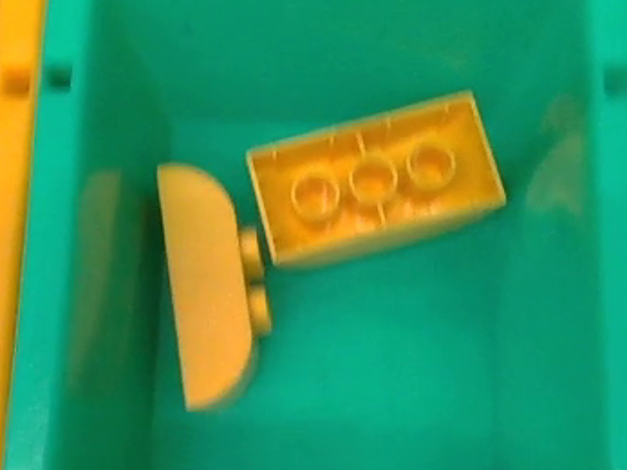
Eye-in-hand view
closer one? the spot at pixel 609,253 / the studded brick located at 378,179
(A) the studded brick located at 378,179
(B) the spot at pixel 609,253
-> (B) the spot at pixel 609,253
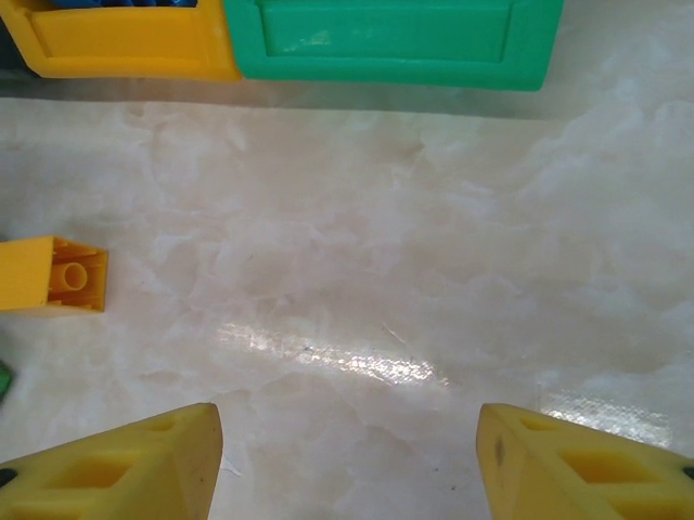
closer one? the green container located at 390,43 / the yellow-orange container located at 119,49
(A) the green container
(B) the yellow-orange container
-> (A) the green container
